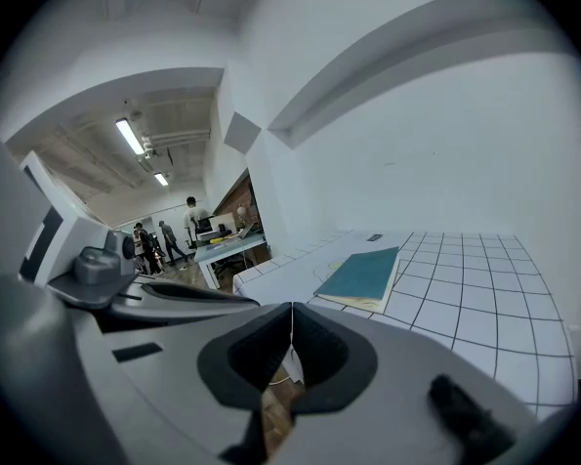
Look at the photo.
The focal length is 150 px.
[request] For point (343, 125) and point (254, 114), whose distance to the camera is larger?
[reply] point (254, 114)
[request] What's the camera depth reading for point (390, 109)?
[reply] about 40 centimeters
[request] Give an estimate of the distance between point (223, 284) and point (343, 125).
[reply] about 255 centimeters
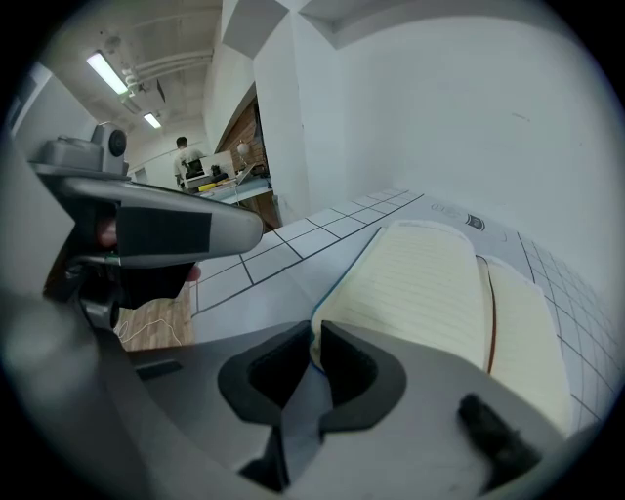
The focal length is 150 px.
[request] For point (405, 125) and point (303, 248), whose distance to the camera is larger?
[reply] point (405, 125)
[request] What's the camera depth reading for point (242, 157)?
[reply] about 141 centimeters
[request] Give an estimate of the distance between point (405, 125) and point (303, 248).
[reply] about 49 centimeters
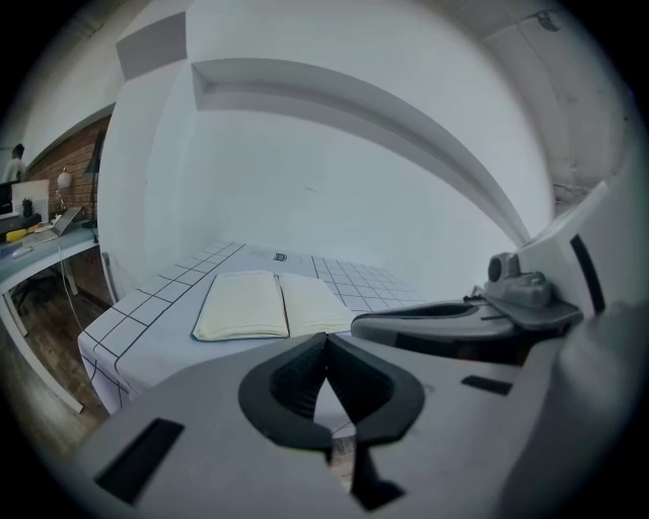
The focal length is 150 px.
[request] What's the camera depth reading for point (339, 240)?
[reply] about 69 centimeters
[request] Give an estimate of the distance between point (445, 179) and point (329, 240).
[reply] about 77 centimeters
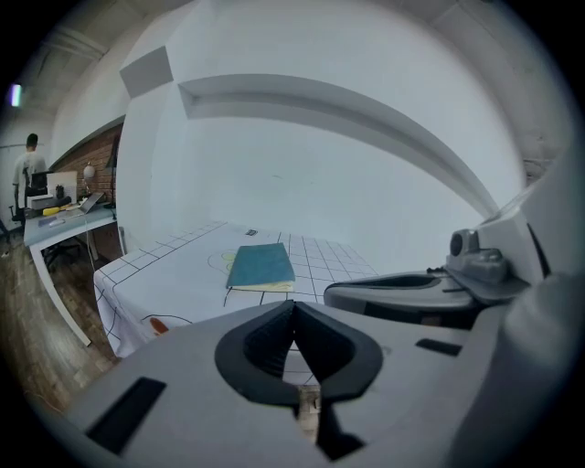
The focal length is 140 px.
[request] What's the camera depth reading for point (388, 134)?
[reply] about 59 centimeters
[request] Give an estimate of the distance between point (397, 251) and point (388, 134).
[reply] about 72 centimeters
